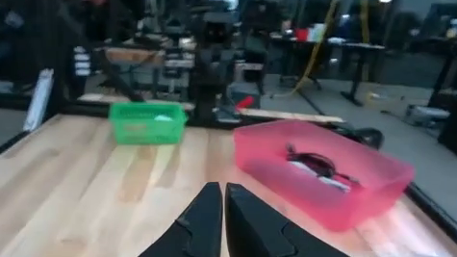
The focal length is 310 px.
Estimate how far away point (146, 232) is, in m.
0.403
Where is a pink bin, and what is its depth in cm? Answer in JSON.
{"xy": [340, 209], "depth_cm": 41.3}
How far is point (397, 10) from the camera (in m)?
4.085
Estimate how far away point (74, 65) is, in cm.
74.4
